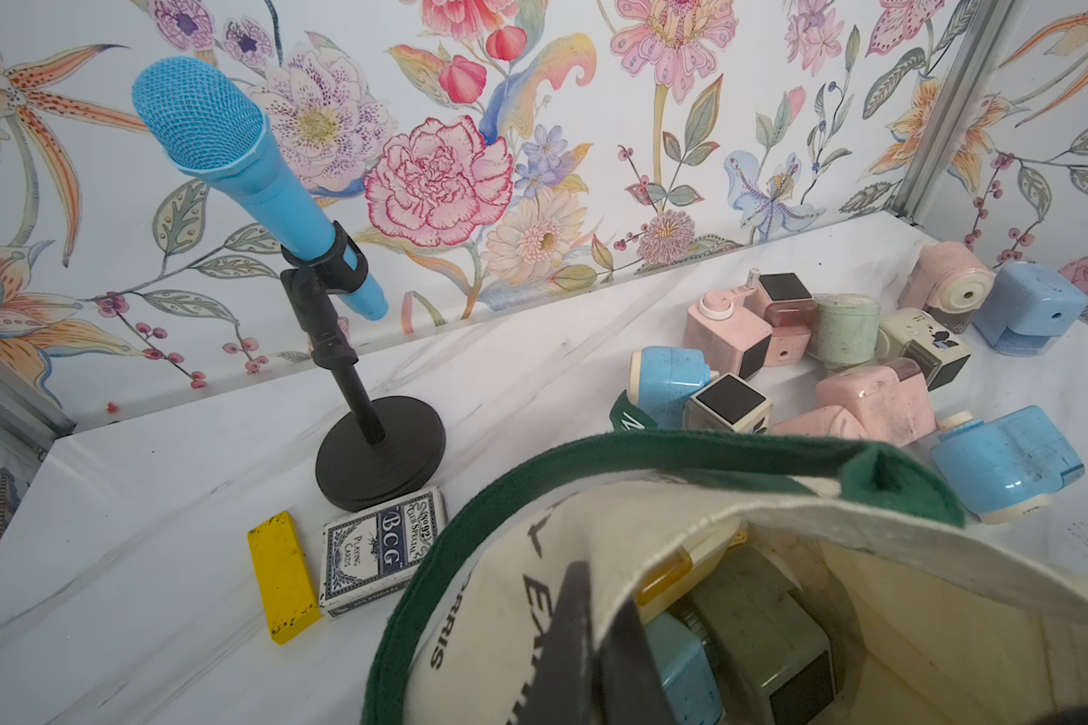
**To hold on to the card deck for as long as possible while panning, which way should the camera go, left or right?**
left

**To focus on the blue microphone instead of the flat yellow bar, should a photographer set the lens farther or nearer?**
nearer

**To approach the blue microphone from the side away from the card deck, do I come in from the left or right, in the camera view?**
left

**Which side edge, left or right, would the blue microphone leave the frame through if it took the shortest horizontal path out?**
left

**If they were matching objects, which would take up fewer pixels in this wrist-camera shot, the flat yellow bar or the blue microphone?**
the flat yellow bar

